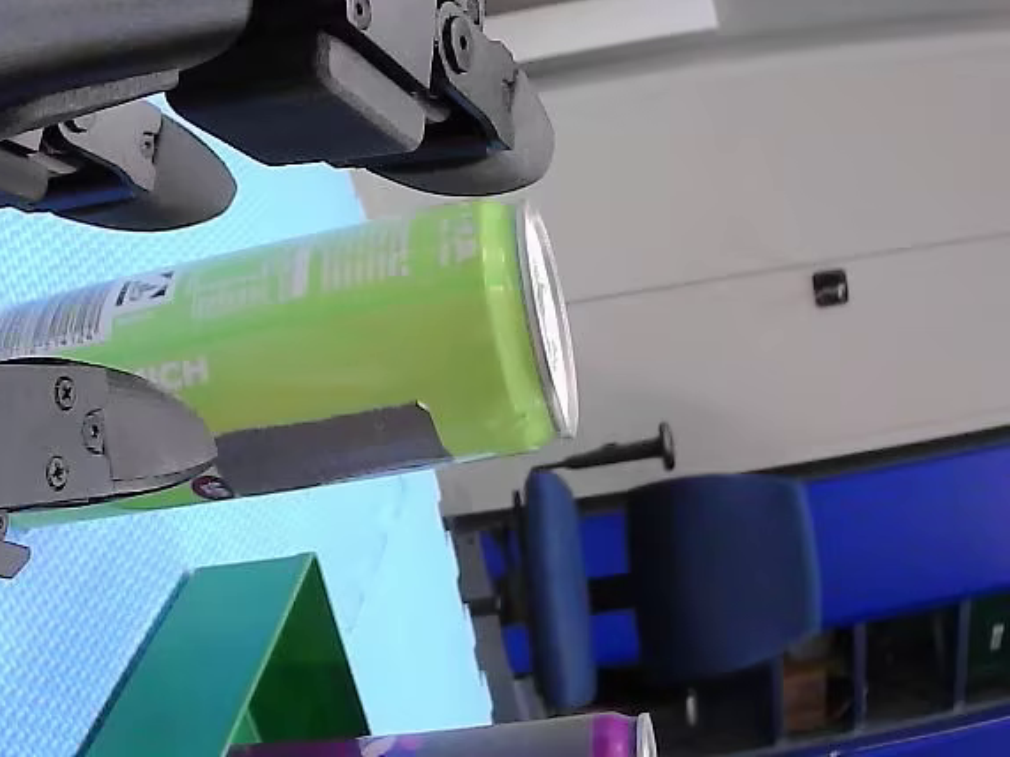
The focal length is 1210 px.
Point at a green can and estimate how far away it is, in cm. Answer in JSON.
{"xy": [379, 345], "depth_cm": 24.3}
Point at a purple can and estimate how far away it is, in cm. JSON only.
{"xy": [604, 726], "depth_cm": 32.5}
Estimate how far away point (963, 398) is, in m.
2.34
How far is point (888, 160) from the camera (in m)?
2.26
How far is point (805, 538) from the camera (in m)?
2.27
